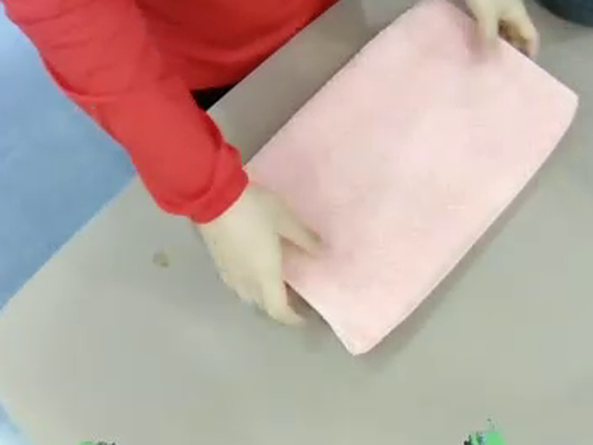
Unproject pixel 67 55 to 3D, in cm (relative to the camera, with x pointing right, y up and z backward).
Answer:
(-19.8, 14.8, -49.9)

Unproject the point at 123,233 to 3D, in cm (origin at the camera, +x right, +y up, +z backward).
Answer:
(-20.4, -1.1, -70.8)

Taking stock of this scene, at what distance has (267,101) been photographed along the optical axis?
0.75m

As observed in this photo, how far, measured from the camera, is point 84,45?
0.49 meters

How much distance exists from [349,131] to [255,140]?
0.373 feet

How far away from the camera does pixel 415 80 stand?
71.6 centimetres

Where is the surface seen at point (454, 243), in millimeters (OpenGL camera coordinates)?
(170, -21, -649)

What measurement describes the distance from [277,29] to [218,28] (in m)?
0.08

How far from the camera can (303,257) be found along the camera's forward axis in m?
0.65

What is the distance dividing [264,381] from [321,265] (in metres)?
0.14

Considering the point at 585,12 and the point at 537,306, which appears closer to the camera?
the point at 537,306

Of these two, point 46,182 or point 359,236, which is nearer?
point 359,236

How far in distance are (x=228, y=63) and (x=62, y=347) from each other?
0.42 m

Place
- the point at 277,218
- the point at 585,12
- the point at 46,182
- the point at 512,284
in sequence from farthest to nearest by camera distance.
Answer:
the point at 46,182, the point at 585,12, the point at 512,284, the point at 277,218

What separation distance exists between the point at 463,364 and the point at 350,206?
0.21m

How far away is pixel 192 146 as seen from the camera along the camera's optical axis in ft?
1.81

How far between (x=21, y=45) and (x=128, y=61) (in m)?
1.68

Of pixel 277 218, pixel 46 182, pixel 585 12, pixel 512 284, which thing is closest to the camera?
pixel 277 218

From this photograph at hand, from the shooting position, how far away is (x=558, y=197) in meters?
0.69

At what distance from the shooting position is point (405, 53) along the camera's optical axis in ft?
2.38

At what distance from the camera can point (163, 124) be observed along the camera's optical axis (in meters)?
0.54

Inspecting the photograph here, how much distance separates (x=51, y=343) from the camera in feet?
2.20

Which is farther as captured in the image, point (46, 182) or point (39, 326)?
point (46, 182)
